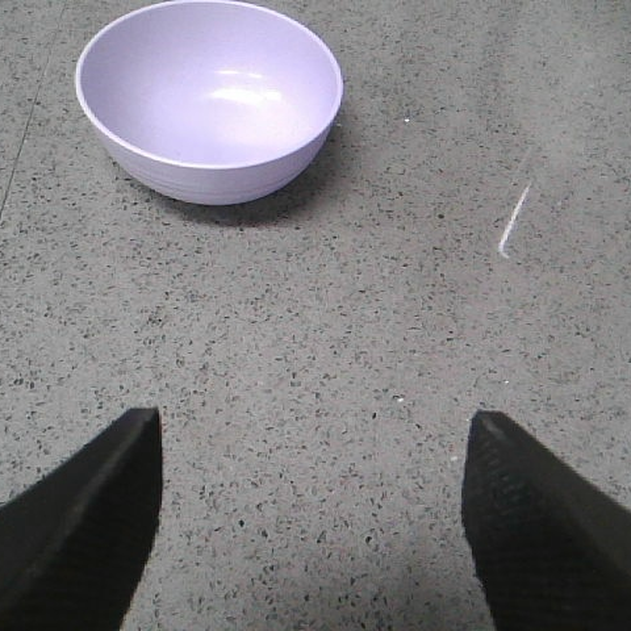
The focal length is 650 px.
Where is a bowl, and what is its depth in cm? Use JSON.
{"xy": [210, 99], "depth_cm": 38.7}
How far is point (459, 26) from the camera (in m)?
0.489
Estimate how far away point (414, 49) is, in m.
0.468
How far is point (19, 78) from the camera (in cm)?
40.8
